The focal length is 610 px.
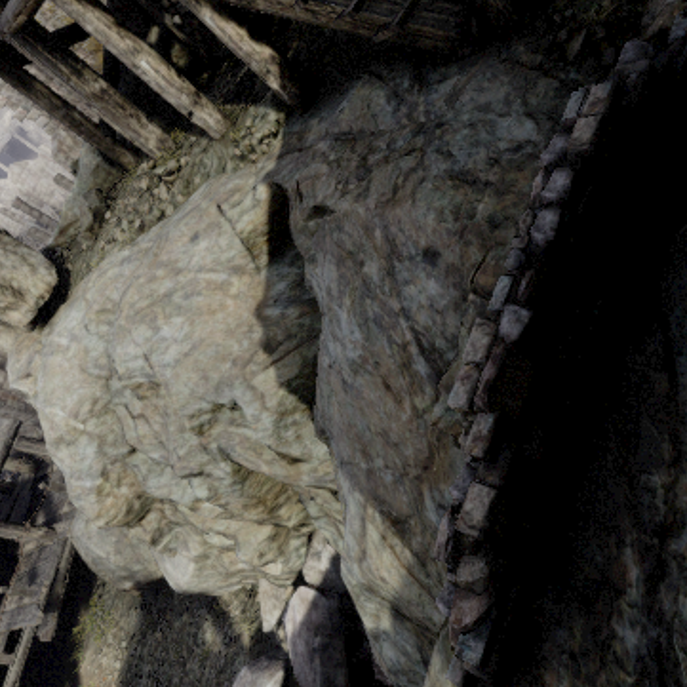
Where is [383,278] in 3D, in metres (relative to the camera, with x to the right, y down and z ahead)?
(0.37, -0.57, 5.28)

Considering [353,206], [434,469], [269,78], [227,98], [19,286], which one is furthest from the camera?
[19,286]

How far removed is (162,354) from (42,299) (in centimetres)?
459

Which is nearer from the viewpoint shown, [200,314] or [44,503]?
[200,314]

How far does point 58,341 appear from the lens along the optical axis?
12.0 m

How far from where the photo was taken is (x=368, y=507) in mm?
5489

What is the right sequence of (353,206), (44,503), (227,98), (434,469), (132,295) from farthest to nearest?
(44,503), (227,98), (132,295), (353,206), (434,469)

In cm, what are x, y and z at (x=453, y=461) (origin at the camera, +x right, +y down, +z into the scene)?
(83, 86, 446)

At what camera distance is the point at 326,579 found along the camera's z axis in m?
9.84

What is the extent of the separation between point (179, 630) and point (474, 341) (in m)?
14.2

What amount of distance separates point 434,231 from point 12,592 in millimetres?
16411

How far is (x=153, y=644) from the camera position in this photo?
15.2m

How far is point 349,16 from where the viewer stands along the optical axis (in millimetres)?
5816

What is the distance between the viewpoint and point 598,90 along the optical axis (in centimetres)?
290

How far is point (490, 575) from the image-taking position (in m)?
2.55

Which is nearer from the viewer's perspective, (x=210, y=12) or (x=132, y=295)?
(x=210, y=12)

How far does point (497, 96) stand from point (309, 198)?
253cm

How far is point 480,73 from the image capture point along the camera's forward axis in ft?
17.6

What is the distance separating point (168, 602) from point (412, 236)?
13534mm

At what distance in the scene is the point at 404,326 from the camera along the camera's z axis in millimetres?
4991

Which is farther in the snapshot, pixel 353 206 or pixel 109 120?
pixel 109 120

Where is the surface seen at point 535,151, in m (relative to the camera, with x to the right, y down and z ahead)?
(1.43, -1.42, 4.33)

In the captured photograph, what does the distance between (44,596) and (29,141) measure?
53978 millimetres
